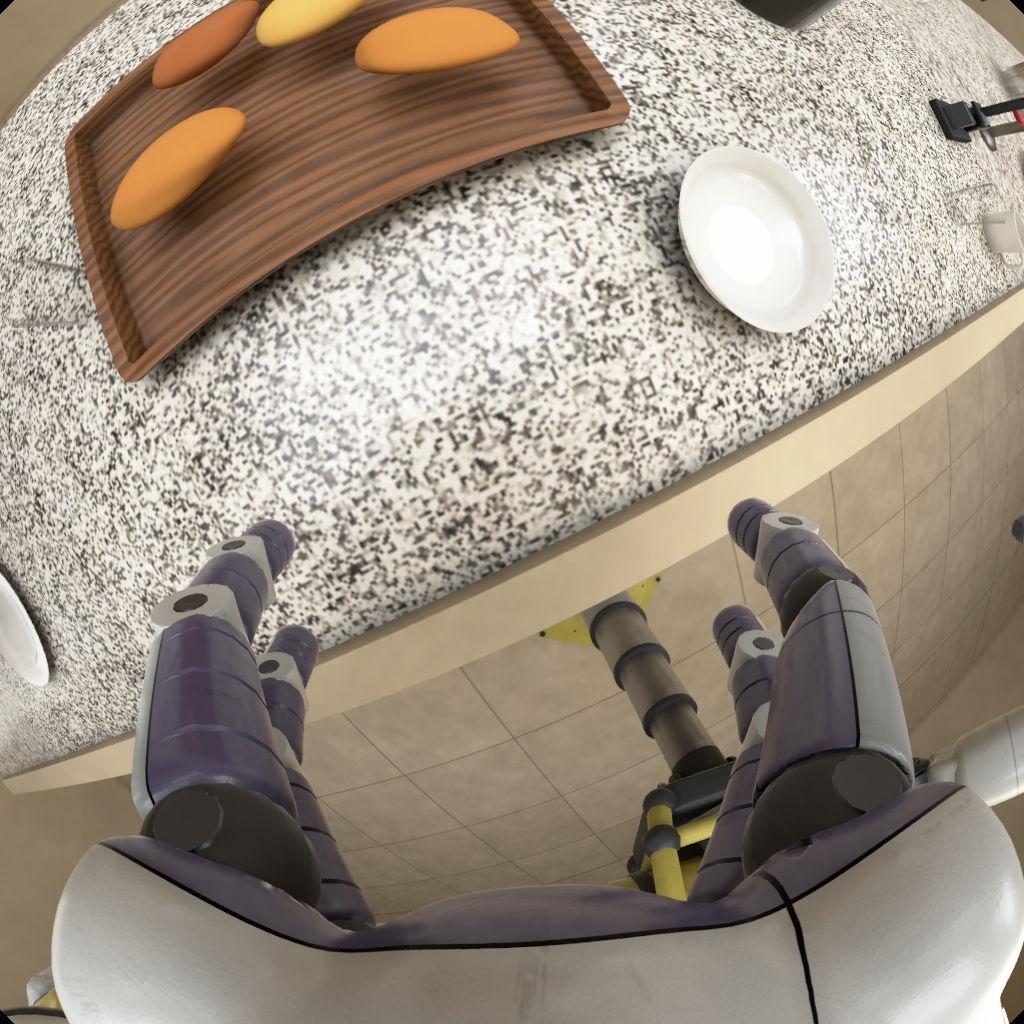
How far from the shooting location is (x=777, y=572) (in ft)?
0.411

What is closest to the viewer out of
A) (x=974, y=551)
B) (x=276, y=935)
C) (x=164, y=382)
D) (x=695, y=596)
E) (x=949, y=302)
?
(x=276, y=935)

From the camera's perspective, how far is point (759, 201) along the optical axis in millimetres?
324

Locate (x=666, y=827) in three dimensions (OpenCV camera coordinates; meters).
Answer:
(0.208, 0.425, 0.446)

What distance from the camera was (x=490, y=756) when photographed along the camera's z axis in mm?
1806

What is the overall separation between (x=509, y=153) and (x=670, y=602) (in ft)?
5.395

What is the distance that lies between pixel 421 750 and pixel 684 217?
6.814 ft

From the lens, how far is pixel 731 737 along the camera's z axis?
200.1 centimetres

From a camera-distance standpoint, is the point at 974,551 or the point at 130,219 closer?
the point at 130,219

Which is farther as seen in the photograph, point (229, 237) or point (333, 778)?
point (333, 778)

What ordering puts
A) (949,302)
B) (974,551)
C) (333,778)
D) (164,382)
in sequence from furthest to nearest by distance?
1. (974,551)
2. (333,778)
3. (949,302)
4. (164,382)

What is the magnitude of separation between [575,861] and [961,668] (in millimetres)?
4347

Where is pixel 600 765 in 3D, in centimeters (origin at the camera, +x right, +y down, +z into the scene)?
(45.4, 130.2, 191.7)

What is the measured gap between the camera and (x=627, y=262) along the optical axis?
1.153 feet

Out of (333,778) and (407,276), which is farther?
(333,778)

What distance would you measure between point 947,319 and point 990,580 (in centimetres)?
419.7

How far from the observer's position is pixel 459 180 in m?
0.312

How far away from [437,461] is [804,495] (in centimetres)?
177.0

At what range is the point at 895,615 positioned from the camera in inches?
76.23

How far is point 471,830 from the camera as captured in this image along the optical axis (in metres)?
2.017

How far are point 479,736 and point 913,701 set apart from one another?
3904mm

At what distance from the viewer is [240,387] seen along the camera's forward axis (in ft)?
1.140

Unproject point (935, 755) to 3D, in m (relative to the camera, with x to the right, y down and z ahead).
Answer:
(0.790, 0.454, 0.425)
